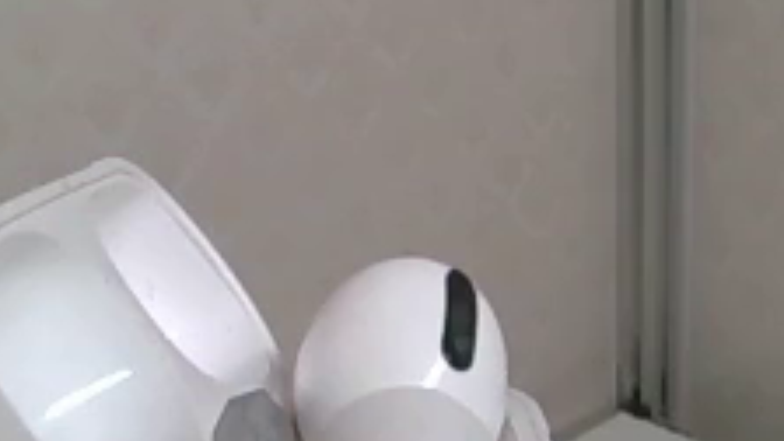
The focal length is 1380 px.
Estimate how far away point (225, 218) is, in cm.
72.7
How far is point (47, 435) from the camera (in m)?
0.07
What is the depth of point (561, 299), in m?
0.96
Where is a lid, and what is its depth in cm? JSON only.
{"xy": [47, 407], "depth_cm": 6.9}
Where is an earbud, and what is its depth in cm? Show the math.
Location: (404, 365)
Edge pixels: (295, 376), (505, 376)
Span in pixels = 505 - 295 = 210 px
True span ~ 1.4 cm
Depth = focal length * true span / span in pixels = 1380 * 1.4 / 210 = 9.2 cm
